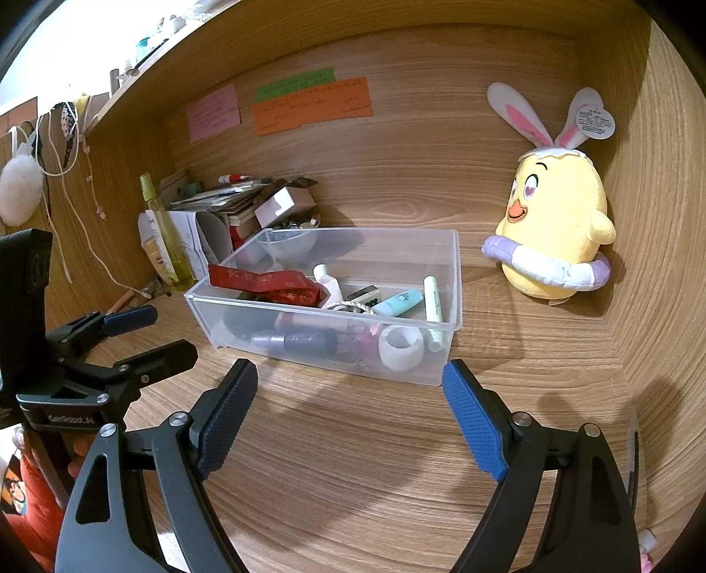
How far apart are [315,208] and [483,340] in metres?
0.343

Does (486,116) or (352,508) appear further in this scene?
(486,116)

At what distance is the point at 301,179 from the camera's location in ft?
1.285

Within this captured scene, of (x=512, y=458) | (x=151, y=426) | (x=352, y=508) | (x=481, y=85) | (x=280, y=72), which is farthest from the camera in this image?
(x=280, y=72)

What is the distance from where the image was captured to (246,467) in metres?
0.169

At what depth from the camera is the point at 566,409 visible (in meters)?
0.157

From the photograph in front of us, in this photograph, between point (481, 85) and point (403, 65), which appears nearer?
point (481, 85)

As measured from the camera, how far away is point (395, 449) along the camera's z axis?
0.172 metres

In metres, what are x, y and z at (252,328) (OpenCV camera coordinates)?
(-0.089, 0.033, 0.240)

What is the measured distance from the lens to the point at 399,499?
0.139m

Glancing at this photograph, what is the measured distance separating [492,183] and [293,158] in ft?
1.044

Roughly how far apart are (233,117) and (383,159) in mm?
291

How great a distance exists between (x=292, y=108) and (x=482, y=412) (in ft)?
1.504

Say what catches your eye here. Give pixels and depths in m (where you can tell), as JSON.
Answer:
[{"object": "mint-green tube", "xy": [404, 302], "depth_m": 0.288}, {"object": "yellow chick plush", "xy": [556, 225], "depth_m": 0.200}, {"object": "white pom-pom", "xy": [20, 187]}, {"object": "white ring", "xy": [403, 348]}]

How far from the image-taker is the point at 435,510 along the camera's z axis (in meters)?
0.127

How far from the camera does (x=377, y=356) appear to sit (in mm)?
210

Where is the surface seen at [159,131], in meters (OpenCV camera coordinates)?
(-0.428, -0.366, 0.427)

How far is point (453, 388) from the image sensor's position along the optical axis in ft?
0.336
